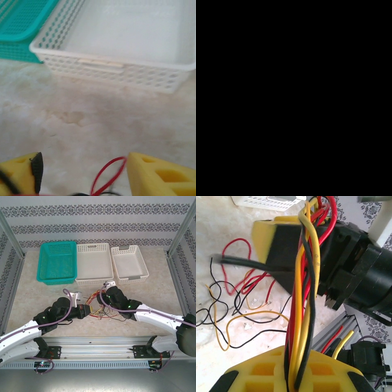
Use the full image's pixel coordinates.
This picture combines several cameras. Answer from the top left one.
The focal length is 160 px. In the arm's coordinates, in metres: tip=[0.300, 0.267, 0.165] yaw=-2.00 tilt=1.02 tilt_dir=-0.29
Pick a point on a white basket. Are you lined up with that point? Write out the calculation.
White basket: pixel (128, 36)
Spot straight below the gripper: (108, 182)
Offset right in the image ≈ 0.069 m
Offset up in the image ≈ 0.280 m
Image right, in the arm's axes = (cos(yaw), sin(yaw)) = (cos(-2.00), sin(-2.00)) = (-0.416, -0.909)
Image up, in the arm's axes = (-sin(yaw), cos(yaw)) = (0.909, -0.416)
Move = offset right × image right + offset up × image up = 0.069 × (-0.416, -0.909) + 0.280 × (0.909, -0.416) = (0.226, -0.179) m
Goal = tip + move = (0.300, 0.267) + (0.226, -0.179) = (0.526, 0.088) m
Length of the move = √(0.226² + (-0.179)²) = 0.288 m
Lined up (within 0.02 m)? 0.288 ≥ 0.02, so no
